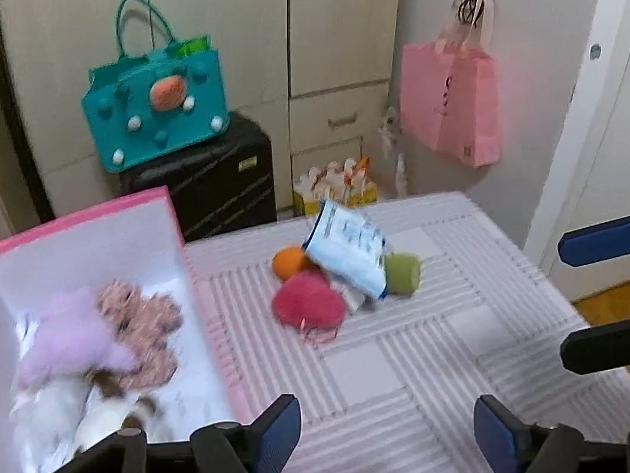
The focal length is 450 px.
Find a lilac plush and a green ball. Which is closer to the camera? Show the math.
Lilac plush: pixel (68, 342), depth ~ 28.7 cm
Green ball: pixel (401, 273), depth ~ 42.6 cm
Compare the depths: 28.7 < 42.6
Closer: lilac plush
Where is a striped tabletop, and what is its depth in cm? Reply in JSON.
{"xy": [437, 384], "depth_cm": 37.7}
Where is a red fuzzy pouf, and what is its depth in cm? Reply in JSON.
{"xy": [308, 304], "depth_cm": 38.8}
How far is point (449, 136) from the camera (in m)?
1.031
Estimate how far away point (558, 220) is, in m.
1.031
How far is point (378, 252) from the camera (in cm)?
42.3
